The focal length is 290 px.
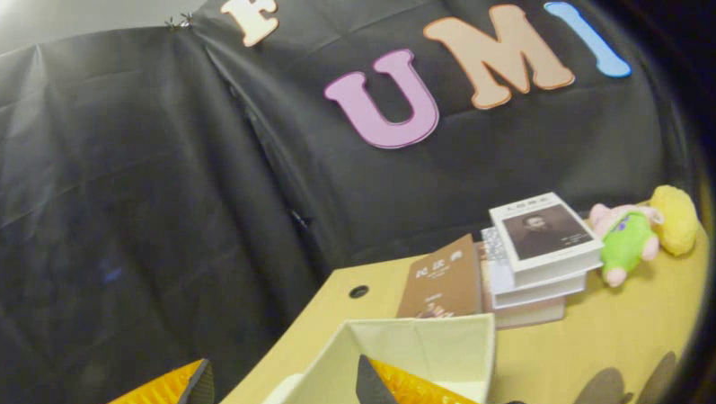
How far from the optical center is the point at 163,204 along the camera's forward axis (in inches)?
26.13

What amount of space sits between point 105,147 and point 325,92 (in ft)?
2.233

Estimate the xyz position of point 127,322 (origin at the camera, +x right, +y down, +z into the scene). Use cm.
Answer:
(-52.2, 30.6, 46.8)

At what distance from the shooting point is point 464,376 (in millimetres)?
302

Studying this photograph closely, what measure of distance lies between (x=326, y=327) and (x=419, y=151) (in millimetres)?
605

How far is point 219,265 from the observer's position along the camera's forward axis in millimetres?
726

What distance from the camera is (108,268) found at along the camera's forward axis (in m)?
0.482

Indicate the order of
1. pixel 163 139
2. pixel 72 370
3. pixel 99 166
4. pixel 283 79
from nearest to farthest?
1. pixel 72 370
2. pixel 99 166
3. pixel 163 139
4. pixel 283 79

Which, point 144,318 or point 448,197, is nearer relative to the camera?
point 144,318

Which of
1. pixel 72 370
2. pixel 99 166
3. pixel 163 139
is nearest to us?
pixel 72 370

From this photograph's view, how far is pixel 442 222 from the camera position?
0.892 m

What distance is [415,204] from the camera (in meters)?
0.911

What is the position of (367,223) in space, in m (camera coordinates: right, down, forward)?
(0.034, 0.082, 0.995)

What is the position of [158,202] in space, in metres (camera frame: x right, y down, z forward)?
(-0.519, -0.016, 0.653)

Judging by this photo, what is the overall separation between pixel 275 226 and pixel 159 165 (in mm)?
423

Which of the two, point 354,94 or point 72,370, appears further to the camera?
point 354,94

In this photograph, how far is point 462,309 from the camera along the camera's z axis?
16.15 inches

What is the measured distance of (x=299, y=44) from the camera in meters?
0.849

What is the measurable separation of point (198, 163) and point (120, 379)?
72.8 centimetres

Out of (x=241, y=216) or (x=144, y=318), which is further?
(x=241, y=216)

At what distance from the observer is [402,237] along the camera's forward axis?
96.1 centimetres

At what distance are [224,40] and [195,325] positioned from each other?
117.5 cm

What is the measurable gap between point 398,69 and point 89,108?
0.895 metres
